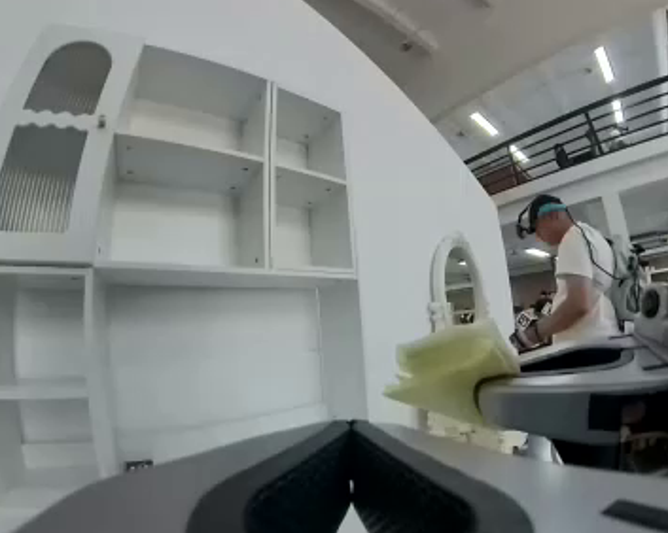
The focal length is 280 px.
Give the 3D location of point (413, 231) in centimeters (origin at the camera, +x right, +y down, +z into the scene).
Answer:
(43.9, -19.7, 154.3)

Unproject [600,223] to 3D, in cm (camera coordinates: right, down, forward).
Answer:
(377.4, -66.7, 314.3)

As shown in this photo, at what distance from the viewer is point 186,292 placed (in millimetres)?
835

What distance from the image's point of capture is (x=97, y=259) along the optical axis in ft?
1.66

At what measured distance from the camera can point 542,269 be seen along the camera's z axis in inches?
236.22

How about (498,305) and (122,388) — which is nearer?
(122,388)

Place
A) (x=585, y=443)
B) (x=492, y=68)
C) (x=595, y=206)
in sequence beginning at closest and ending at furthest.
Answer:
(x=585, y=443) → (x=595, y=206) → (x=492, y=68)

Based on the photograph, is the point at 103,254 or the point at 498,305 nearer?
the point at 103,254

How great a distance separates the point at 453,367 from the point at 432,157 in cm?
200.1

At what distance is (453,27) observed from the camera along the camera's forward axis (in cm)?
412.0

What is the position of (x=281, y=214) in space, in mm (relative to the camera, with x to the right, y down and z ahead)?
(-199, -197, 1062)

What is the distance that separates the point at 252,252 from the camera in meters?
0.80

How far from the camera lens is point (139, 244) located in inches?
30.01

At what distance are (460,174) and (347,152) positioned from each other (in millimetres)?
1503

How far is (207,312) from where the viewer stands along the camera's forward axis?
859mm

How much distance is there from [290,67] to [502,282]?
2152mm

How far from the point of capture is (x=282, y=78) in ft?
4.00

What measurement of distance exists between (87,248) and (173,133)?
575 millimetres

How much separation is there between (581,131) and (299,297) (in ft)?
17.68

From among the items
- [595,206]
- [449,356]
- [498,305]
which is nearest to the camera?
[449,356]

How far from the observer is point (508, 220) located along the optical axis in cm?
423.5

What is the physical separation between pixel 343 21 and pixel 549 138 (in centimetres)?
410.1

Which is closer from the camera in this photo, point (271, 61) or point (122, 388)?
point (122, 388)
